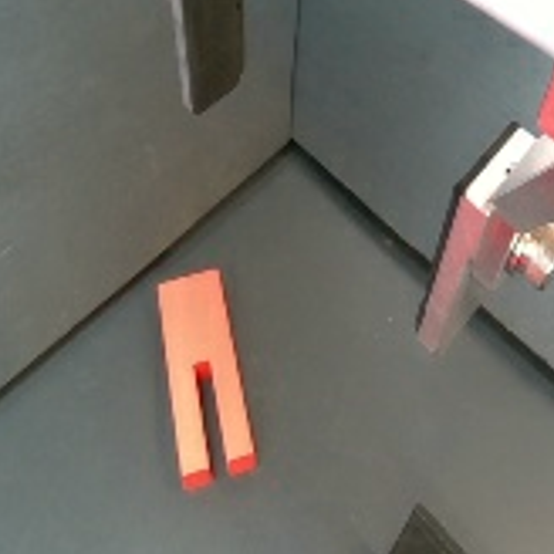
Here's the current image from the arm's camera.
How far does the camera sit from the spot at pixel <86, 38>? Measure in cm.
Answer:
Around 33.1cm.
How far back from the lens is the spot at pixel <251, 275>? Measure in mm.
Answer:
The depth is 361mm.
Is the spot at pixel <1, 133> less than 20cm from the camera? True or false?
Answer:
False
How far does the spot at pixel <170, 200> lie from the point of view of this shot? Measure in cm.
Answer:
Maybe 36.2cm.
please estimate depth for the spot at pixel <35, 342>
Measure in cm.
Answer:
It's roughly 32.0cm from the lens.
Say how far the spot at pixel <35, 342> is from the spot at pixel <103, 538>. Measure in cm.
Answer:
They're about 10.1cm apart.
